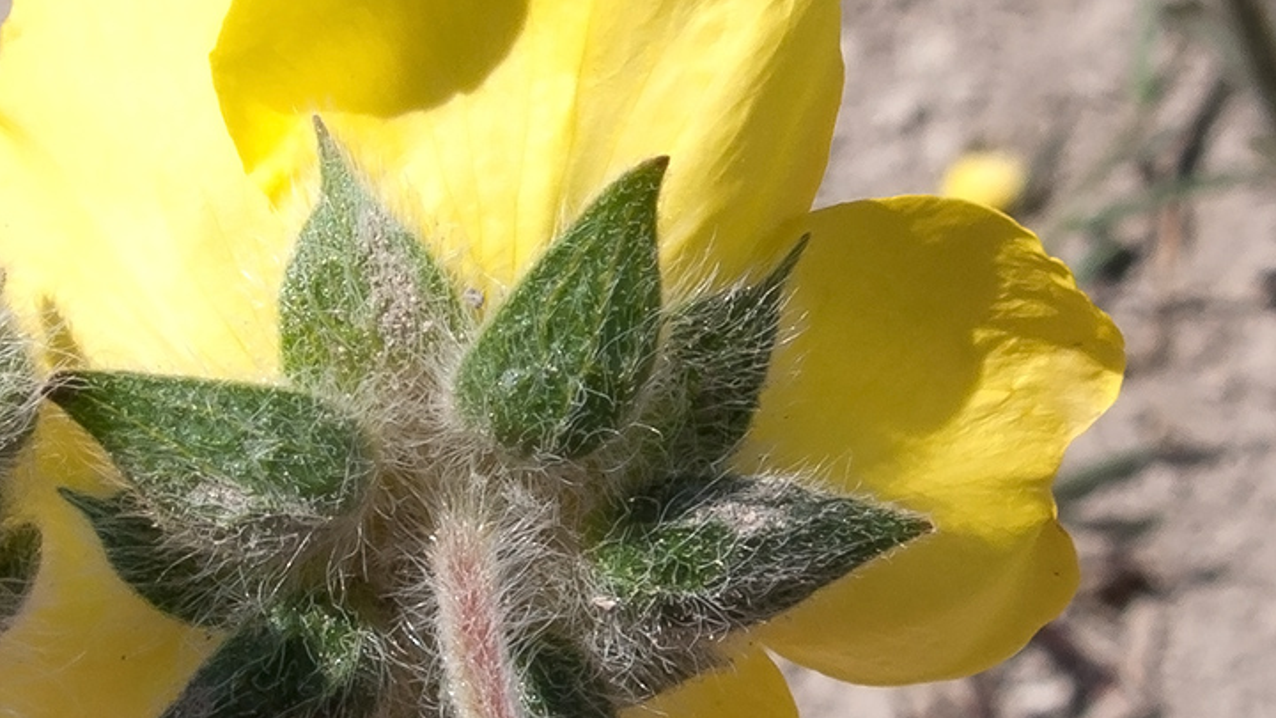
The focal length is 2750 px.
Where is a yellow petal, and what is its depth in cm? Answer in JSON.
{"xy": [550, 27], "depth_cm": 5.4}
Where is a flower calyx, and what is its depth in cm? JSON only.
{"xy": [433, 447], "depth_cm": 5.3}
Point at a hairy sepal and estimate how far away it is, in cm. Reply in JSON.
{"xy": [224, 451], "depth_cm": 5.2}
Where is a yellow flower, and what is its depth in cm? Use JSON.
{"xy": [484, 158], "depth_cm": 5.5}
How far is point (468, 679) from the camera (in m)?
0.050
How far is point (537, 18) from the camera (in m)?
0.054
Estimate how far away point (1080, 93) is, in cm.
12.2
